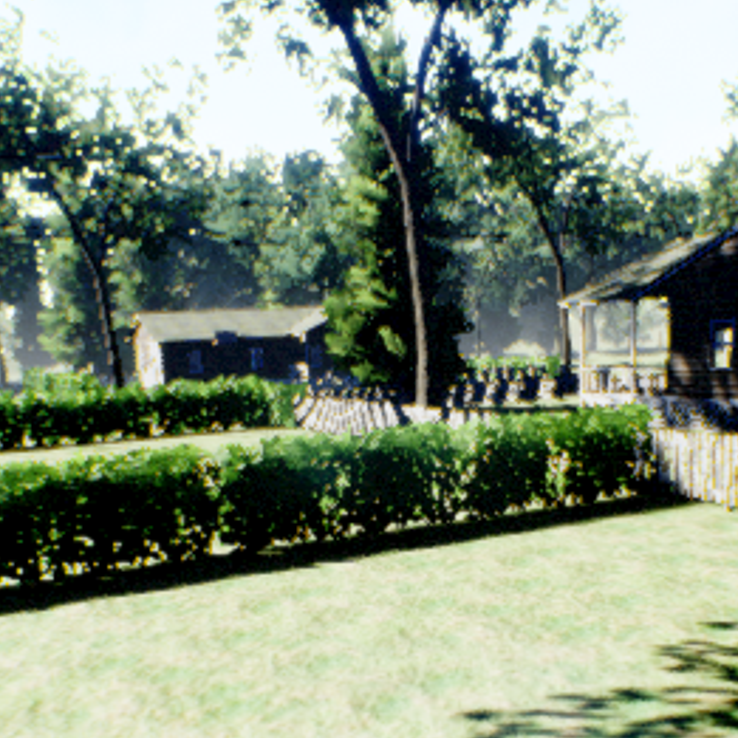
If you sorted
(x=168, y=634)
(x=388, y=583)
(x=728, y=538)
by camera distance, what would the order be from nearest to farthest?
(x=168, y=634) → (x=388, y=583) → (x=728, y=538)

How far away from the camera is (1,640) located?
10.9m

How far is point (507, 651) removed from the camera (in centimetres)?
928

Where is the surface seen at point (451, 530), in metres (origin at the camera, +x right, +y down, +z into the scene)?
(1.47, 2.91, 15.96)

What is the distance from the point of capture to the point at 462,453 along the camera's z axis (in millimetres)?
16534

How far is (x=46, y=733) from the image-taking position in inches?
312

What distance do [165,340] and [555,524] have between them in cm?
5878

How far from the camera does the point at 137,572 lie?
14.2 metres

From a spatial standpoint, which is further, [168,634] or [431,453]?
[431,453]

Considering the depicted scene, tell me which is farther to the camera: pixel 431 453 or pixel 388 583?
pixel 431 453

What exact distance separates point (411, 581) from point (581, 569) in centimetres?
245

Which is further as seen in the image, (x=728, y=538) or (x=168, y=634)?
(x=728, y=538)

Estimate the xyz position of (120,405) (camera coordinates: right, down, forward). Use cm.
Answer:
(-1021, 174, 3852)

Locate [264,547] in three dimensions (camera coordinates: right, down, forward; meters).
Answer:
(-1.69, 2.90, 14.47)

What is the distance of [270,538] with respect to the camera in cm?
1481

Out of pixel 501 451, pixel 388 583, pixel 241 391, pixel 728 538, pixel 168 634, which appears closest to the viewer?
pixel 168 634

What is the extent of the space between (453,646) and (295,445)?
6072 millimetres

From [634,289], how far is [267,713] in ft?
89.9

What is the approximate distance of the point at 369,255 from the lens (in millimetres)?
41285

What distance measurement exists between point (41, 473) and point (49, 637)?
3.19m

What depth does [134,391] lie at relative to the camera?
3980 cm

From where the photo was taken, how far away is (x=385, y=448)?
15616 mm

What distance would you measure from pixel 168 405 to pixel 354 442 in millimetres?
26219
